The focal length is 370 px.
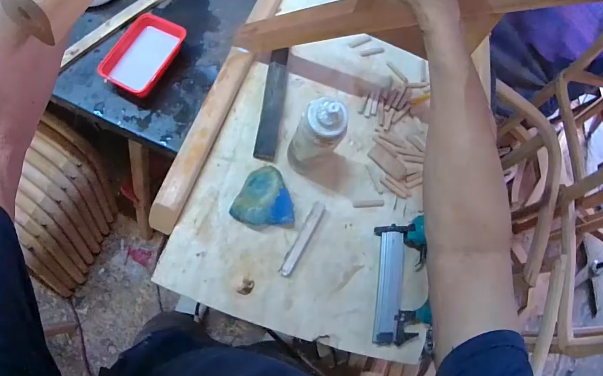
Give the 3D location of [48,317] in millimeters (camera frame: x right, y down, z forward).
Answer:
(-979, 597, 1196)

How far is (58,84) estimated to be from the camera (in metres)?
0.619

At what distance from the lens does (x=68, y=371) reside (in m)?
1.155

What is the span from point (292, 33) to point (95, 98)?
0.404 meters

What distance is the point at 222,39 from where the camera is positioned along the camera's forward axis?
2.352 feet

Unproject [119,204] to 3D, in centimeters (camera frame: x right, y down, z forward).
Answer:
(-72.5, 9.0, 137.8)

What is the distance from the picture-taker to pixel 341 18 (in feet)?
1.709

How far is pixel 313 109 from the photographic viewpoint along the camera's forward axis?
19.54 inches

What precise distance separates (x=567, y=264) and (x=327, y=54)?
3.085 ft

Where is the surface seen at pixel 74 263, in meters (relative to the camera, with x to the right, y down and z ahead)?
(-0.761, 0.300, 1.096)

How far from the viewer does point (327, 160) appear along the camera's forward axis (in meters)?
0.662

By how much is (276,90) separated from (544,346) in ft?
3.311

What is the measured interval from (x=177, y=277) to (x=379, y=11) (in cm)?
51.7

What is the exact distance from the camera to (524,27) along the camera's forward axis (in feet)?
3.556

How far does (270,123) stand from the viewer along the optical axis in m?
0.657

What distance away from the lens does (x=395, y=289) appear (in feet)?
2.011
